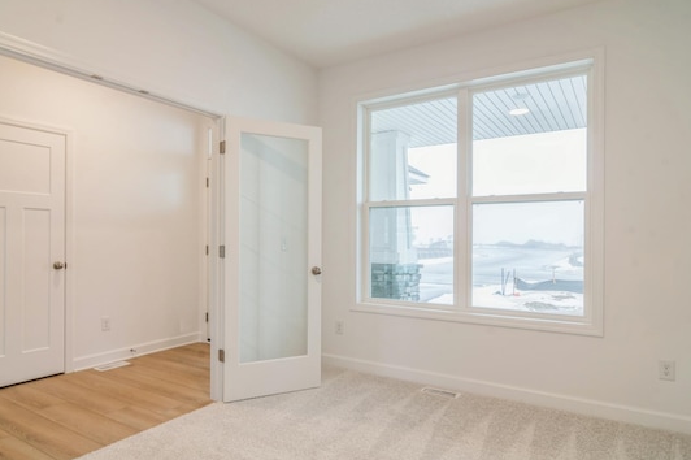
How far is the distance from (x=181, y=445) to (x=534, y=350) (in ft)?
7.91

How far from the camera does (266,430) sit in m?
2.59

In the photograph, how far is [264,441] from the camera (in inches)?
96.6

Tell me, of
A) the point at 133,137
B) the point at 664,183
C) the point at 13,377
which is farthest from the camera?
the point at 133,137

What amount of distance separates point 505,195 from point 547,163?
0.36 meters

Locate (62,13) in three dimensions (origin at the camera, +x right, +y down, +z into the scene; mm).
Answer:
(-1469, -1123, 2257)

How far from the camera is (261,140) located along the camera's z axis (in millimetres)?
3346

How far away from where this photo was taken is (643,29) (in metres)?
2.90

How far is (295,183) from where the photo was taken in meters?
3.53

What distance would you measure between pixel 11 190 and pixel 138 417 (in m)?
2.15

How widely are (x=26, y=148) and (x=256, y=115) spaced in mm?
1927

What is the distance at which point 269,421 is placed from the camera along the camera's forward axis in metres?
2.73

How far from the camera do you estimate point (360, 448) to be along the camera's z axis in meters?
2.40

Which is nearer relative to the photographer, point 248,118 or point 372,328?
point 248,118

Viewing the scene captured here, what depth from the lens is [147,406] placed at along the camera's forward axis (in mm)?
2967

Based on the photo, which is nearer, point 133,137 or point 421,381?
point 421,381

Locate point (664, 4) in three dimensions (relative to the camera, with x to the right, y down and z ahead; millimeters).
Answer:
(1961, -1387, 2836)

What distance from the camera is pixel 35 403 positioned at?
2.98 meters

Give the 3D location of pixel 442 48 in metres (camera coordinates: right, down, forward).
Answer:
(0.76, -1.44, 3.57)

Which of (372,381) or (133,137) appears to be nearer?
(372,381)

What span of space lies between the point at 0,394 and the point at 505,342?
3.78m

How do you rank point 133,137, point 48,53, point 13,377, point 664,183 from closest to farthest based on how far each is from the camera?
point 48,53 → point 664,183 → point 13,377 → point 133,137

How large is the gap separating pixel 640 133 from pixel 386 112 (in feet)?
6.32
